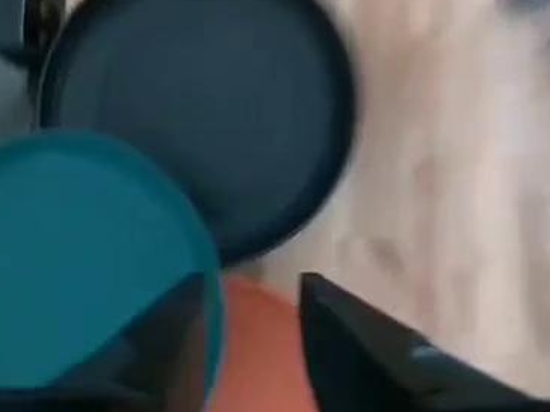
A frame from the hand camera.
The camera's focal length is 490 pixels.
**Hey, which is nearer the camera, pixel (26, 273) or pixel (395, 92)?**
pixel (26, 273)

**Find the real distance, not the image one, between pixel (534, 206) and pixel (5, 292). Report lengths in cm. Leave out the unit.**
31.1

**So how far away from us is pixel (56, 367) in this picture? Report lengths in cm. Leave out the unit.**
26.2

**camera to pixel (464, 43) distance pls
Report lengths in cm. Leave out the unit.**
30.9

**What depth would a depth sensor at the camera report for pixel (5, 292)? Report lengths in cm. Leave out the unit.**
26.4

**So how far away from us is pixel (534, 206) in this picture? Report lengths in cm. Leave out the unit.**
30.4

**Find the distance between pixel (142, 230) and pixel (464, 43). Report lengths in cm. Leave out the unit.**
22.1

